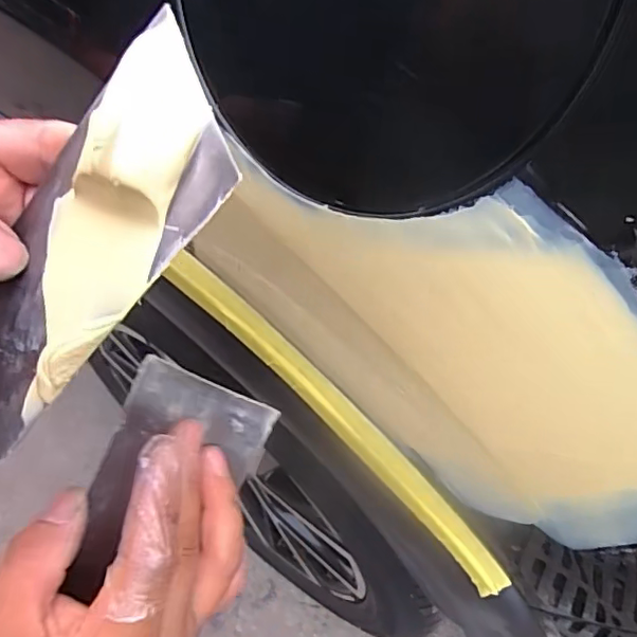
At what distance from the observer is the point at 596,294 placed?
0.672 ft

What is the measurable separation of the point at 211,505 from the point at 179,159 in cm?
15.4

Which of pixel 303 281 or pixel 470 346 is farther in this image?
pixel 303 281

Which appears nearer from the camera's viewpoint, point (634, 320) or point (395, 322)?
point (634, 320)

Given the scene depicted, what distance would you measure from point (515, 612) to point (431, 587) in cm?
6.5

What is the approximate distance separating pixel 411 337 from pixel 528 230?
0.07 metres

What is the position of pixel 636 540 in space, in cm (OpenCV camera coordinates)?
(14.4, 10.0, 25.0)

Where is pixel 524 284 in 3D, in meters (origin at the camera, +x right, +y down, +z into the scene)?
(0.077, -0.013, 0.218)

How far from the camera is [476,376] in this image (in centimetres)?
24.6

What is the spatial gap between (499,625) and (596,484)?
212 millimetres

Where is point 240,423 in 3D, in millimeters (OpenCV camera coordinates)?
(-37, 50, 281)

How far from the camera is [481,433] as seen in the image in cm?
26.4

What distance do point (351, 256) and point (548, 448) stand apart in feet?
0.39

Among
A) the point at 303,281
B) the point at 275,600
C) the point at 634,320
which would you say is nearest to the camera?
the point at 634,320

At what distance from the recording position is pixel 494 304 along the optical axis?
0.23 metres

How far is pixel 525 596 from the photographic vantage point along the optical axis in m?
0.35

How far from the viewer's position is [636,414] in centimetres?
21.5

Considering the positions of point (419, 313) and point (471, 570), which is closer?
point (419, 313)

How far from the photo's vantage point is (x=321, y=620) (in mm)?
1033

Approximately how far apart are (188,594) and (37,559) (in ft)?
0.20

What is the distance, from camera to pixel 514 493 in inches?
11.09

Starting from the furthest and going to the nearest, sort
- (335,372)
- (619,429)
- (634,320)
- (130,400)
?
(335,372) → (130,400) → (619,429) → (634,320)

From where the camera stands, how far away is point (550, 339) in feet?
0.72
